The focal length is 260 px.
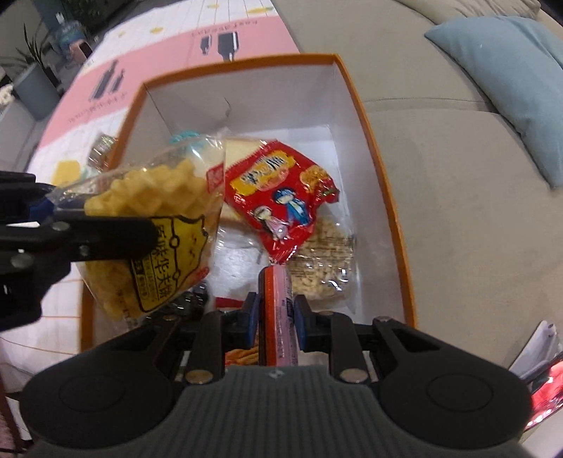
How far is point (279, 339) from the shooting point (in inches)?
4.72

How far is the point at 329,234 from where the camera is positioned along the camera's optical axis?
0.776 ft

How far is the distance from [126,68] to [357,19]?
57.5cm

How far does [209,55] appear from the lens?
0.426 metres

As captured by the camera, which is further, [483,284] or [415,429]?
[483,284]

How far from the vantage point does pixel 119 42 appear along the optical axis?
21.78 inches

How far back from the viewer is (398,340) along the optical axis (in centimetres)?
7.1

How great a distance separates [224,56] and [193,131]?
240mm

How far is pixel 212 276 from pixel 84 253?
0.634 ft

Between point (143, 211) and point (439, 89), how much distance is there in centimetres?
49.2

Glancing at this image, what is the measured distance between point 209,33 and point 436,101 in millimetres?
520

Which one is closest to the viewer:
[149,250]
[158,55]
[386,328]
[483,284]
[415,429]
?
[415,429]

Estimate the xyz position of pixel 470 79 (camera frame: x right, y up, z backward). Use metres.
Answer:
(0.389, 0.317, -0.347)

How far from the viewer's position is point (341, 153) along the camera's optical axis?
279mm

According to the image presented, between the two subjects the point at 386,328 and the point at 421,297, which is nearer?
the point at 386,328

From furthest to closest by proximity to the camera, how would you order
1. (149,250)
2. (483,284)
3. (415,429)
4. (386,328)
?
(483,284) → (149,250) → (386,328) → (415,429)

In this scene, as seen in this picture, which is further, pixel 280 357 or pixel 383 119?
pixel 383 119

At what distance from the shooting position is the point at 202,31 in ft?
1.585

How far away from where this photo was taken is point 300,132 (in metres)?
0.321

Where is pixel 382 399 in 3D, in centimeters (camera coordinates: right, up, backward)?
(2.3, -3.5, -4.7)

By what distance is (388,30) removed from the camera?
16.78 inches

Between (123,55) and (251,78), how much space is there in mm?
568

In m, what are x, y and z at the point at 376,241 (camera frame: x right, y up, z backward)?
(0.074, -0.003, -0.187)
